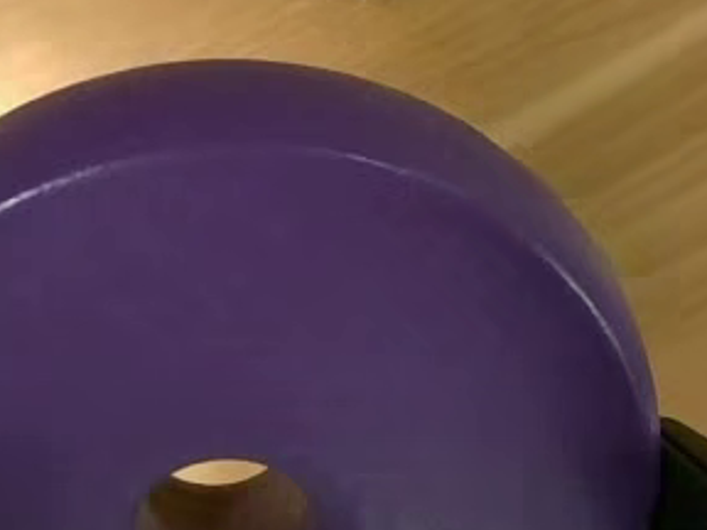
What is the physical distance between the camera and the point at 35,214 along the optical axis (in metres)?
0.067

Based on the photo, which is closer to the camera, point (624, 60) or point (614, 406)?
point (614, 406)

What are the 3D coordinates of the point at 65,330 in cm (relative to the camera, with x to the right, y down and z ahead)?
(-2.2, 0.5, 7.2)

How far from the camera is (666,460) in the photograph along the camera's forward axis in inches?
3.30

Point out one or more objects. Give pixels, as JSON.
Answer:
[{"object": "purple ring", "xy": [234, 197]}]

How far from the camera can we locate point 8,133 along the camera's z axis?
7.3cm

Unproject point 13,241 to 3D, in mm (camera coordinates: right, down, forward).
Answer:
(-25, -2, 68)

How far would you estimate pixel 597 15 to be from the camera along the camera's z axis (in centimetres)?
32.0

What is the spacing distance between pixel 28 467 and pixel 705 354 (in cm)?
33.7

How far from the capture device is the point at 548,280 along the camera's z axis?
0.078m

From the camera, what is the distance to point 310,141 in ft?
0.230

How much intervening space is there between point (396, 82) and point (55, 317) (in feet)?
0.837

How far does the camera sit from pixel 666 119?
33.9cm

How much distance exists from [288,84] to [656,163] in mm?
289

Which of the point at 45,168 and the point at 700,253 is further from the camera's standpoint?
the point at 700,253

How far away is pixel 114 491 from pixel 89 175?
0.028 m

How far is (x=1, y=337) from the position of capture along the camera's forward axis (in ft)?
0.234

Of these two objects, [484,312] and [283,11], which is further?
[283,11]
